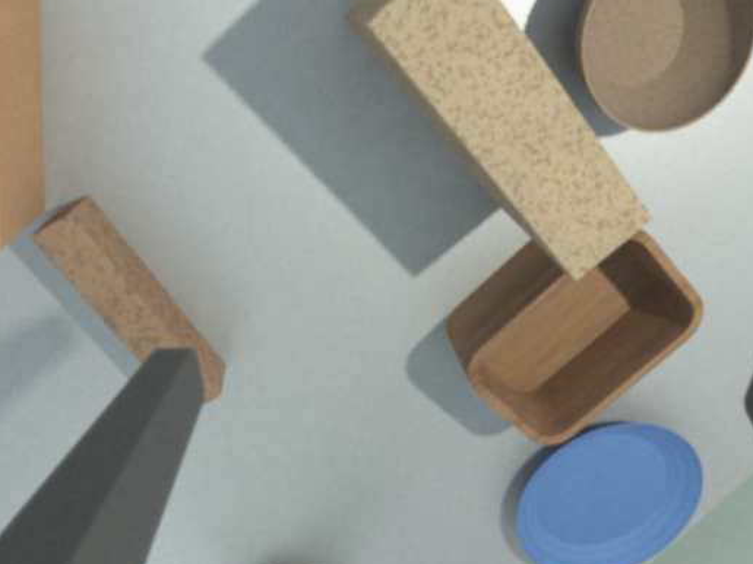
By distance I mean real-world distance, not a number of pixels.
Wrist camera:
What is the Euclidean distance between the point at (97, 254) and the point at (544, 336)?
0.285 m

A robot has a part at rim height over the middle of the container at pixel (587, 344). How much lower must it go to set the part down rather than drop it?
0.052 m

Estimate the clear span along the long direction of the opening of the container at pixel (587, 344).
0.125 m

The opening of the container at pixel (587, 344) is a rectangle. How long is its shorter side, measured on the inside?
0.084 m

